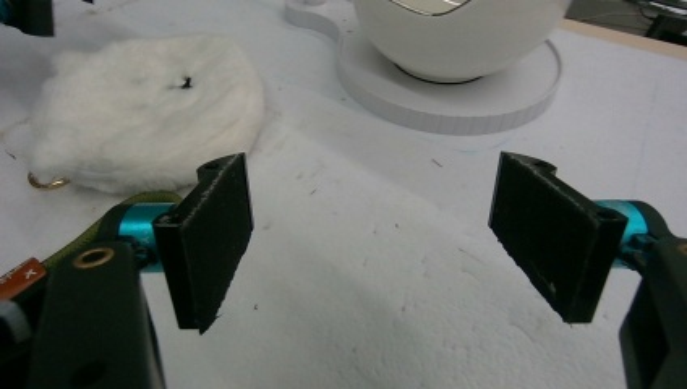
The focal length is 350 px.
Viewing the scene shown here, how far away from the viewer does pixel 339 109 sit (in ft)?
0.812

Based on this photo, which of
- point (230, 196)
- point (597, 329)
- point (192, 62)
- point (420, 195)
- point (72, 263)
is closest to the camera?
point (72, 263)

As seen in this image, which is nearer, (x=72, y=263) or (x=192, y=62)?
(x=72, y=263)

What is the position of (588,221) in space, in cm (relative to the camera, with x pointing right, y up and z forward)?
(5.2, -0.6, 7.3)

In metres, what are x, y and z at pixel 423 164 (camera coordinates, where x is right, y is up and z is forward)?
(0.048, 0.018, 0.211)

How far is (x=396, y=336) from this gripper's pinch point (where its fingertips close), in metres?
0.066

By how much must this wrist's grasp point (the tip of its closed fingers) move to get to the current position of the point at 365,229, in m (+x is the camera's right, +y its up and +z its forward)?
(0.003, -0.012, 0.071)

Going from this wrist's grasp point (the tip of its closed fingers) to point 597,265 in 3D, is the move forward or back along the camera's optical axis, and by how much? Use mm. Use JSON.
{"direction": "back", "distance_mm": 38}

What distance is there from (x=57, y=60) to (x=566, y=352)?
0.328 meters

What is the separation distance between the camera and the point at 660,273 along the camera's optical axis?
2.54 inches

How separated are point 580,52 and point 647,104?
0.242 feet

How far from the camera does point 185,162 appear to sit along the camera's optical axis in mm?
194

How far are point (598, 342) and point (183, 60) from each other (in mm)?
287

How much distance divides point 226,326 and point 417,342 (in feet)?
0.269

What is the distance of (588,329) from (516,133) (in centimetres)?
12.6

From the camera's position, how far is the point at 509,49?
203mm

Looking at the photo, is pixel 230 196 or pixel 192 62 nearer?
pixel 230 196

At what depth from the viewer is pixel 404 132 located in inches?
9.11

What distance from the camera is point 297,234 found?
182mm

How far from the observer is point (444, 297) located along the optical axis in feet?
0.520

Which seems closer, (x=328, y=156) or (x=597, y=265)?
(x=597, y=265)

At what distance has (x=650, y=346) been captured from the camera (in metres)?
0.062

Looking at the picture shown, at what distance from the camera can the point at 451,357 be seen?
14.2 cm

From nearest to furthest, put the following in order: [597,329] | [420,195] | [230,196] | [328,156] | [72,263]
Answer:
[72,263] < [230,196] < [597,329] < [420,195] < [328,156]

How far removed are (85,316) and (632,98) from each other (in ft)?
1.082

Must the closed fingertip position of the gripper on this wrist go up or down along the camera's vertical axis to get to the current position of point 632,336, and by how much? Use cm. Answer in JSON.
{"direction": "down", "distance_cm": 2.1}

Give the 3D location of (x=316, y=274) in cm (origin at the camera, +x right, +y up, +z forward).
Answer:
(-1.2, -3.8, 16.7)
